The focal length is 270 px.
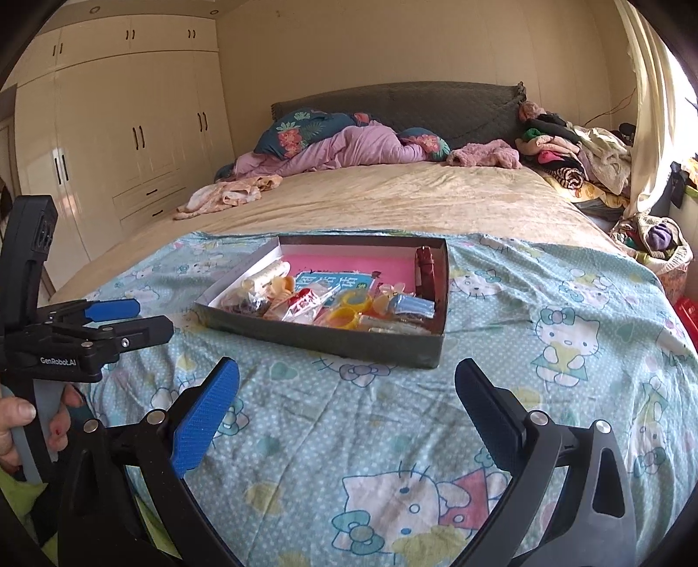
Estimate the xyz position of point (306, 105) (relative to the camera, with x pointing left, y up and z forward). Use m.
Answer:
(0.347, 1.584, 1.937)

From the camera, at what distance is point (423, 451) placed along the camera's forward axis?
0.171 m

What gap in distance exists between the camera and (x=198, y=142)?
2.135 metres

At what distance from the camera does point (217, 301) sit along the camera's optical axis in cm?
35.1

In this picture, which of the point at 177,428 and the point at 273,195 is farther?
the point at 273,195

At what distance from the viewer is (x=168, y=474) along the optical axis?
44 millimetres

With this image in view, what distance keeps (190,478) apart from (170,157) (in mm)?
2657

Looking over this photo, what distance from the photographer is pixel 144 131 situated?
1518mm

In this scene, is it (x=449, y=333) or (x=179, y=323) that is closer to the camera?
(x=449, y=333)

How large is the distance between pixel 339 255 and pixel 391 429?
0.317 m

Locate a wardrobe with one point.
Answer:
(122, 131)

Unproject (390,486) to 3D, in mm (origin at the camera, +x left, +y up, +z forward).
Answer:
(-32, -146, 153)

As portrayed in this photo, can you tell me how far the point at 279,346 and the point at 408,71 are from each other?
2.351 metres

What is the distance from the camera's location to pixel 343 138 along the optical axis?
1.405m

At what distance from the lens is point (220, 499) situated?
14.5 cm

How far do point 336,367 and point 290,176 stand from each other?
1.480 meters

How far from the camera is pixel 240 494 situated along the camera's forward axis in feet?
0.490

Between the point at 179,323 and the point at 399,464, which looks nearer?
the point at 399,464

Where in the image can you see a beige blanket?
(393, 196)
